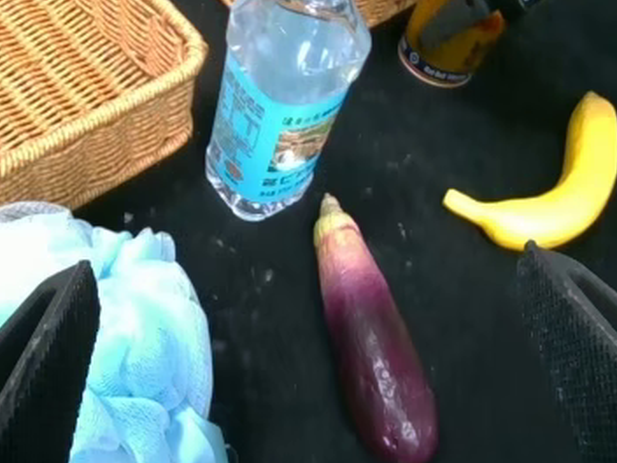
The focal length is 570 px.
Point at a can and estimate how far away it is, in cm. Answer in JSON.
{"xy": [453, 30], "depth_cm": 37.8}
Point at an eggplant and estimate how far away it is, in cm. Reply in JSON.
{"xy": [386, 390], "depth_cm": 28.6}
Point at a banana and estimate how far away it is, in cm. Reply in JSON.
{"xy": [549, 216], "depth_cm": 37.1}
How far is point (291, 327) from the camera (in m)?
0.33
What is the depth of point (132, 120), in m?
0.31
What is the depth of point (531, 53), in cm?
48.4
